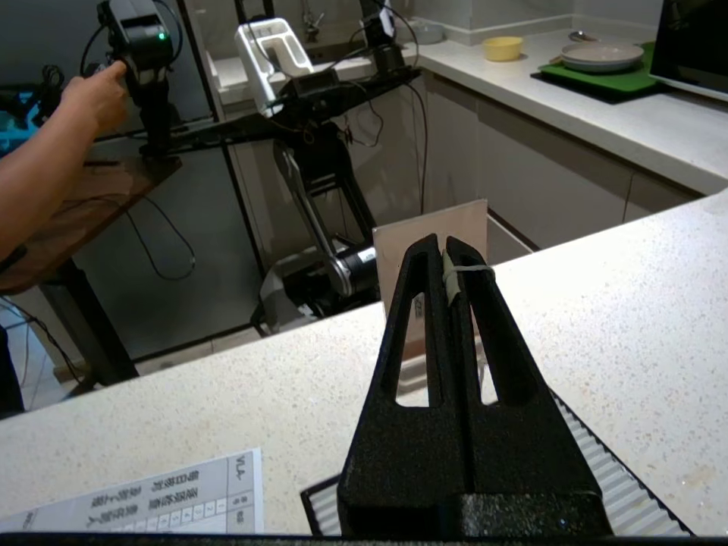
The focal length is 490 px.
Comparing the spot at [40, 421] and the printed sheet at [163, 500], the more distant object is the spot at [40, 421].
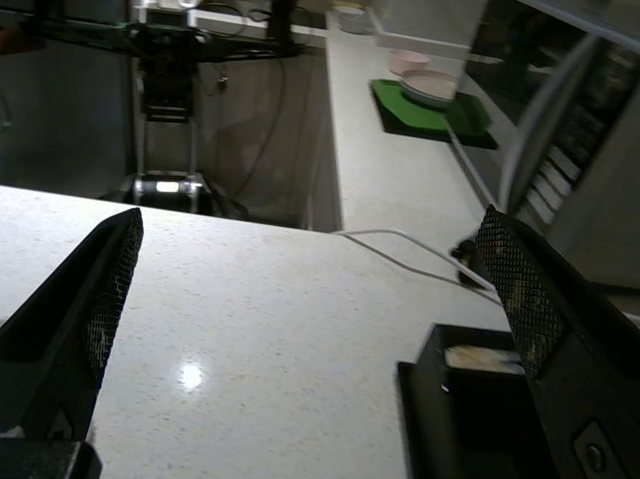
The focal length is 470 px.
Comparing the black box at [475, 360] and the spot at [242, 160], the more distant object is the spot at [242, 160].
